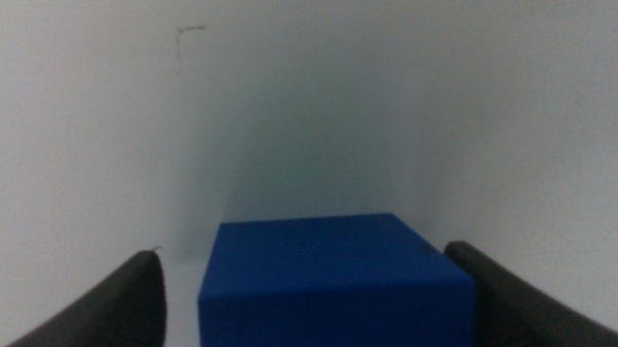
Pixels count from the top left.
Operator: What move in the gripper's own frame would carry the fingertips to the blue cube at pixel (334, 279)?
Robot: Right: 0.6 cm / up: 1.2 cm / back: 1.5 cm
